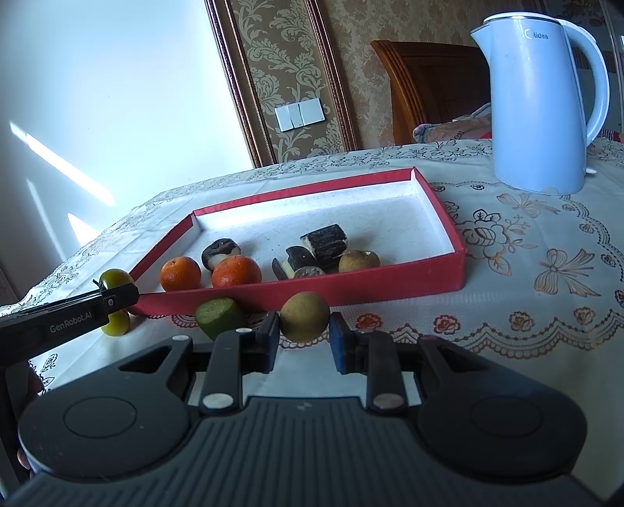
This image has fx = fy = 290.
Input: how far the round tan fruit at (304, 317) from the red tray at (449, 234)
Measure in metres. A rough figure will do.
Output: about 0.14 m
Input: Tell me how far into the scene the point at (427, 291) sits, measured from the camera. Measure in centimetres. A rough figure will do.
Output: about 19 cm
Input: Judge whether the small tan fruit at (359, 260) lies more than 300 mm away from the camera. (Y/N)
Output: N
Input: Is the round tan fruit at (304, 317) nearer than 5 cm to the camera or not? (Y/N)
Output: N
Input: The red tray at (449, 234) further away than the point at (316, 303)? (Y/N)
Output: Y
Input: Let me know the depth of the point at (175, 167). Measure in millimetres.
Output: about 940 mm
